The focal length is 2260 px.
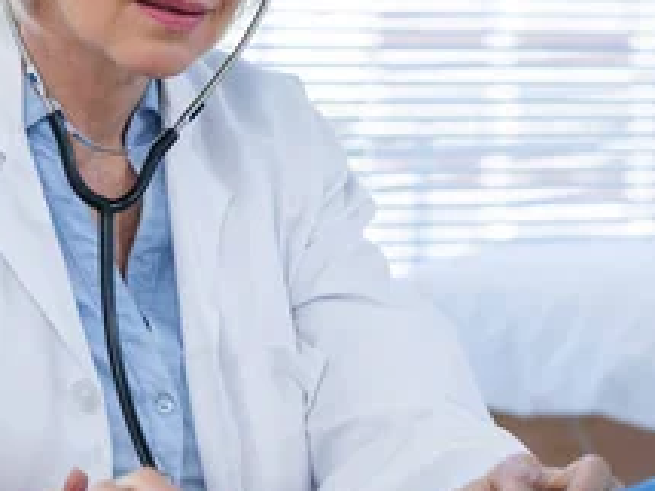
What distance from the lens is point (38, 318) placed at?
1.69 meters

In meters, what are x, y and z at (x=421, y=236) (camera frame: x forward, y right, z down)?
(4.54, 0.19, -0.02)

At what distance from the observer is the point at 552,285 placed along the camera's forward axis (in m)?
3.50

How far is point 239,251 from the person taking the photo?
6.03 feet

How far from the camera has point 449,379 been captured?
1.84 m

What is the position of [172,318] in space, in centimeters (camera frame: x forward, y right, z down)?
(179, -12, 6)

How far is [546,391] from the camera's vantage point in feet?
11.2

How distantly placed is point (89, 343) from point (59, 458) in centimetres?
10

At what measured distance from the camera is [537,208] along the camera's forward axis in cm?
466

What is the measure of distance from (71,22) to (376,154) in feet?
9.05

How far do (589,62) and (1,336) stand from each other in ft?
10.4

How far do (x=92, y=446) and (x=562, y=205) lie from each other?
3107 millimetres

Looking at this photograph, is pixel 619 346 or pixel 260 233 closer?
pixel 260 233

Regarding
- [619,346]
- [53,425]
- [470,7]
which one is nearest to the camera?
[53,425]

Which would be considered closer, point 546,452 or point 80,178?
point 80,178

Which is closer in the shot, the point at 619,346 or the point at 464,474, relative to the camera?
the point at 464,474

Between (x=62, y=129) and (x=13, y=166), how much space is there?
0.06 metres

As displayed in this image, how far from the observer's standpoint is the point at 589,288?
136 inches

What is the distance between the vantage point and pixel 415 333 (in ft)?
6.12

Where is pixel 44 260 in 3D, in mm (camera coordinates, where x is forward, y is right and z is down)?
(1685, -209, 11)

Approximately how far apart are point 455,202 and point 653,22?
0.62 metres

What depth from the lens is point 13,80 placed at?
1746mm

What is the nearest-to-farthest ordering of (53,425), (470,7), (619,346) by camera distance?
(53,425) → (619,346) → (470,7)
